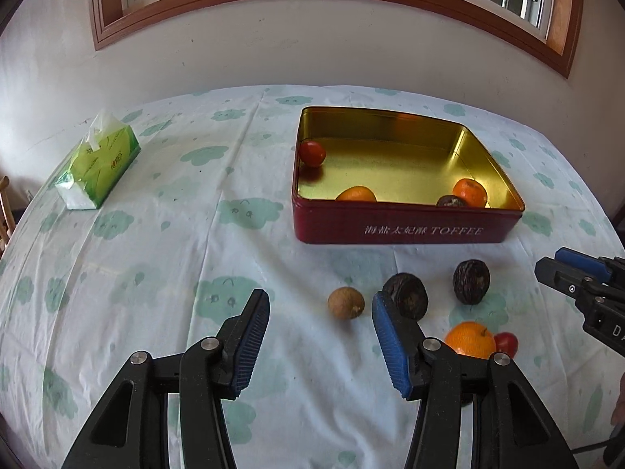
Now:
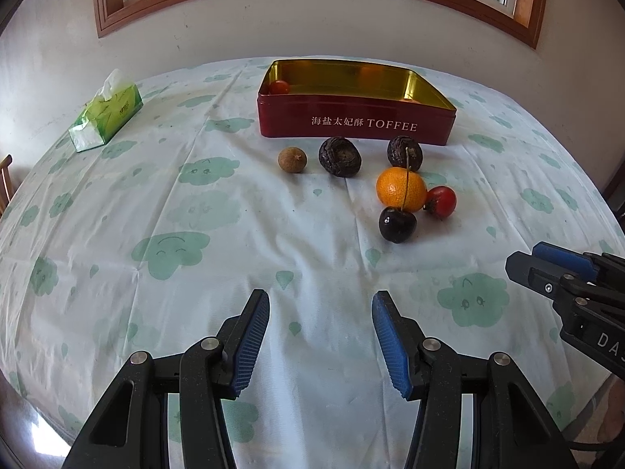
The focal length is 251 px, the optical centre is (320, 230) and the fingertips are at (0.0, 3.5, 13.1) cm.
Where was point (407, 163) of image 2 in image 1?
[476, 298]
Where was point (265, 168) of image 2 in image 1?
[309, 306]
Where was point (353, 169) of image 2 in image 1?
[420, 317]
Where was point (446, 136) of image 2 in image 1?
[507, 232]
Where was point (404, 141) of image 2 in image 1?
[475, 269]
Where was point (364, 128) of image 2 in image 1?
[426, 236]
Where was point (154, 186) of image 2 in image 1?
[166, 316]
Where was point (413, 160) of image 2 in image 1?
[480, 291]
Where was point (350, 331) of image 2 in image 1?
out of view
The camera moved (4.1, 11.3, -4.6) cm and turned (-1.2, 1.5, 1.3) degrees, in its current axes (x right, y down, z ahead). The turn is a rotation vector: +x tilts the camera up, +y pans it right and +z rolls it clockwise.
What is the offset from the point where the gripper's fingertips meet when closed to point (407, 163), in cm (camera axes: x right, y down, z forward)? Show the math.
Same point in image 1: (476, 298)
Lens distortion: too large to triangulate
Depth ≈ 22.1 cm
Right of the camera ≈ 8.2 cm
Down from the camera ≈ -6.4 cm
From the fingertips = (right, down, depth) - fingertips = (8.2, -6.4, 22.1) - (0.0, 3.5, 13.1) = (8.2, -9.9, 9.0) cm
If I closed now, would that point be between the fingertips? no
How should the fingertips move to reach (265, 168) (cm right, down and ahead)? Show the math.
Same point in image 1: (309, 306)
Lens distortion: small
Without the rotation = (309, 306) rotated by (1.2, -1.5, -1.3) degrees = (304, 301)
Shift in y = 301 - 168 = 133 px
Pixels from centre = 301 - 230 = 71 px
Depth = (focal length · move down - pixels from centre · move ahead) / shift = (251 · 11.3 - 71 · (-4.6)) / 133 = (2836.3 - (-326.6)) / 133 = 3162.9 / 133 = 23.8 cm
Right of the camera ≈ -5.4 cm
Down from the camera ≈ -6.1 cm
From the fingertips = (right, down, depth) - fingertips = (-5.4, -6.1, 23.8) - (0.0, 3.5, 13.1) = (-5.4, -9.6, 10.7) cm
If I closed now, would that point be between the fingertips? no
